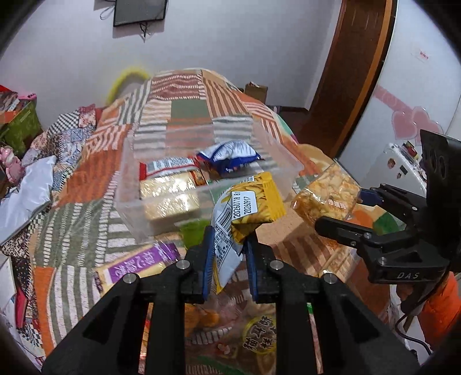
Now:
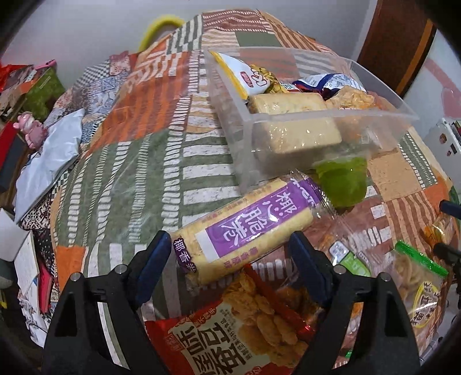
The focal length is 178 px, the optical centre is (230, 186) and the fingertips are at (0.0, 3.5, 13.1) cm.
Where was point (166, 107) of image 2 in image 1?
[105, 179]
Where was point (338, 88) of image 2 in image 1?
[221, 159]
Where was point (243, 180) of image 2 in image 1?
[136, 236]
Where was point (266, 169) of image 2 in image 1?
[149, 229]
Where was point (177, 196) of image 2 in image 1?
[105, 242]
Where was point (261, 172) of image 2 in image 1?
[146, 231]
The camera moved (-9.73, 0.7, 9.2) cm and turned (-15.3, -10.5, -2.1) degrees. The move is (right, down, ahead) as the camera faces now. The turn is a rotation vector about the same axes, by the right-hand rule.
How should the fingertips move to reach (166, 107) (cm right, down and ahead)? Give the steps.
Same point in image 1: (105, 179)
Lens distortion: too large to triangulate
Depth by eye ≈ 21.5 cm
Right of the camera ≈ -8.9 cm
Down from the camera ≈ -10.7 cm
From the fingertips = (right, down, depth) - fingertips = (-8.9, -10.7, 21.5) - (0.0, 3.5, 13.1) = (-8.9, -14.2, 8.4) cm
If I closed now, would that point be between the fingertips? no
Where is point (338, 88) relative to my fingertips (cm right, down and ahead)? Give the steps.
Same point in image 1: (221, 159)
Lens distortion: too large to triangulate
Depth by eye ≈ 16.7 cm
Right of the camera ≈ 13.4 cm
Down from the camera ≈ -12.1 cm
From the fingertips = (right, down, depth) - fingertips = (13.4, -12.1, 16.7) - (0.0, 3.5, 13.1) = (13.4, -15.6, 3.6) cm
If I closed now, would that point be between the fingertips? no
